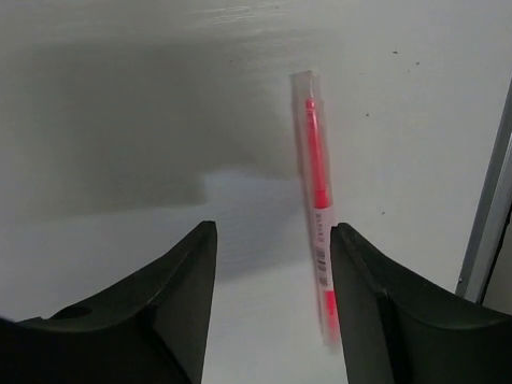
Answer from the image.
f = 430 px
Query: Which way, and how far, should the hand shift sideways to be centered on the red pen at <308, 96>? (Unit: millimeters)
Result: 13 mm right
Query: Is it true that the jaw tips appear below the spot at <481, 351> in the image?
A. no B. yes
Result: A.
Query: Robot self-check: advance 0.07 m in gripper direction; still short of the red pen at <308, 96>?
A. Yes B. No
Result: B.
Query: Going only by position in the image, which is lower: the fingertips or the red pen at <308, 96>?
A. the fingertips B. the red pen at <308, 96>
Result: A.
